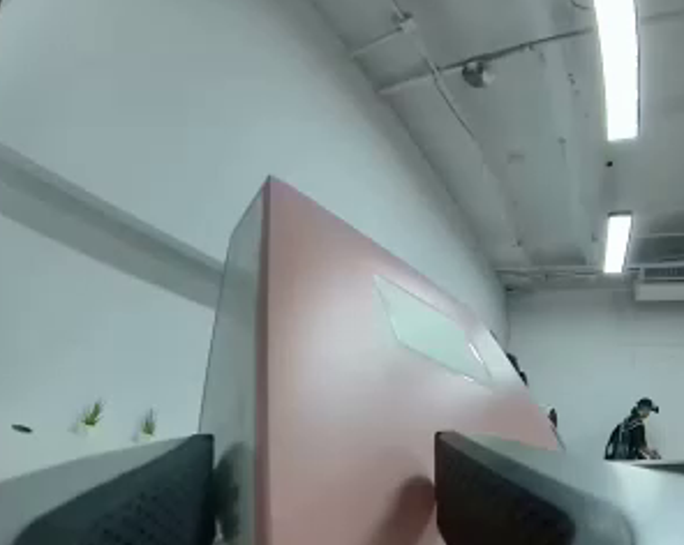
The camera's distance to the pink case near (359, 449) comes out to 0.3 feet.
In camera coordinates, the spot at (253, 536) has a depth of 0.2 feet.
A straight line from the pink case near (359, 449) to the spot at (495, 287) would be 16.9 feet long.
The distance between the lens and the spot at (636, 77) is 5.1 feet.
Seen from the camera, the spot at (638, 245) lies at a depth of 12.0 feet.
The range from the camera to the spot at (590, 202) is 10.8 feet.
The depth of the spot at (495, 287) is 15.6 feet.
